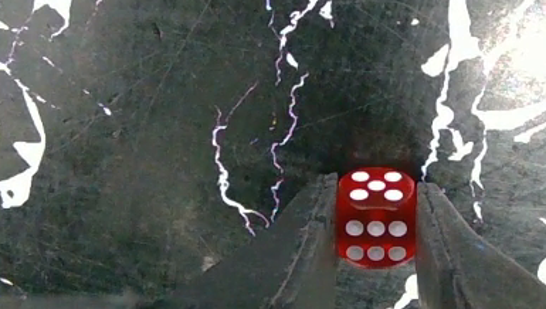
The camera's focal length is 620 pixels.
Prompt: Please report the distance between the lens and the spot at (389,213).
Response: 5.4 inches

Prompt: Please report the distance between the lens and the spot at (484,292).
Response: 3.0 inches

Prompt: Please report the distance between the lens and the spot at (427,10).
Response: 5.0 inches

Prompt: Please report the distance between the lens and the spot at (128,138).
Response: 6.0 inches

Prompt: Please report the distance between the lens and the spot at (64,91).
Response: 5.9 inches

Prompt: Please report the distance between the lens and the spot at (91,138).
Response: 6.1 inches

